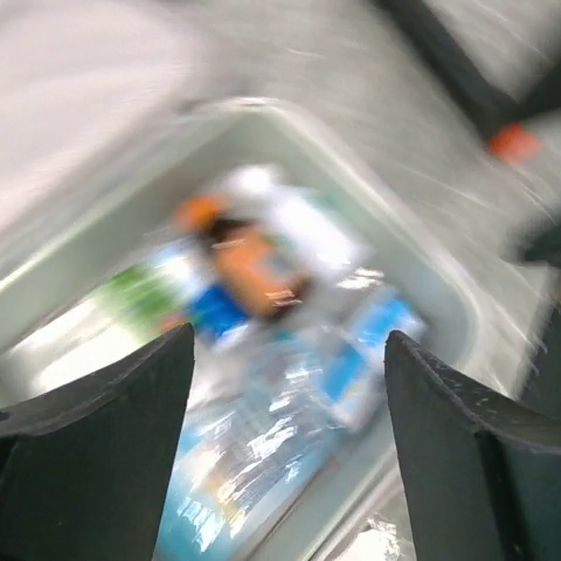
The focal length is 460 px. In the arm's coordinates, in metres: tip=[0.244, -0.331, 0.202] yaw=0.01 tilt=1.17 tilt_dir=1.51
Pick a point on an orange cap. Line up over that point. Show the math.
Orange cap: pixel (198, 213)
Where the gripper would land: (260, 377)
Offset right in the image ≈ -0.047 m
Offset up in the image ≈ 0.105 m
Image right, in the arm's axes = (cos(yaw), sin(yaw)) = (cos(0.01), sin(0.01)) = (1.000, 0.010)
Image up, in the arm's axes = (-sin(yaw), cos(yaw)) = (-0.010, 1.000)
Move = offset right · image right + offset up · image up = -0.047 · (1.000, 0.010) + 0.105 · (-0.010, 1.000) = (-0.048, 0.105) m
Goal = tip + move = (0.244, -0.331) + (-0.048, 0.105) = (0.196, -0.226) m
Distance to move = √((-0.048)² + 0.105²) = 0.115 m
Lined up before the move (within 0.02 m)? 0.115 ≥ 0.02, so no
